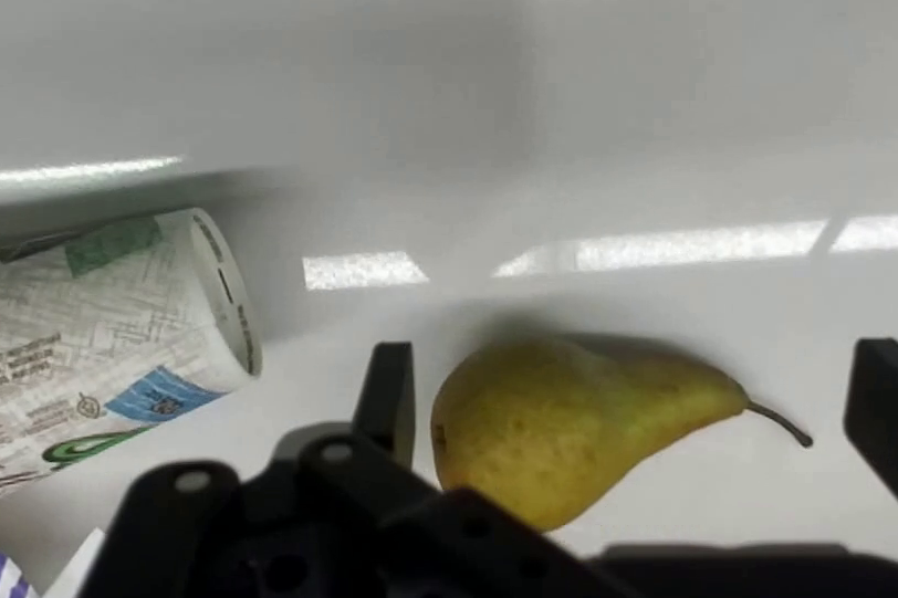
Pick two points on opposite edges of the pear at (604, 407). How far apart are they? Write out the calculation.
Physical size ≈ 10.9 cm
Opposite edges: (435, 463), (721, 370)
Size in the image = √((721 - 435)² + (463 - 370)²) = 301 px
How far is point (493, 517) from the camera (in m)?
0.093
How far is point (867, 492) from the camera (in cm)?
32.7
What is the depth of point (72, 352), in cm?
23.3
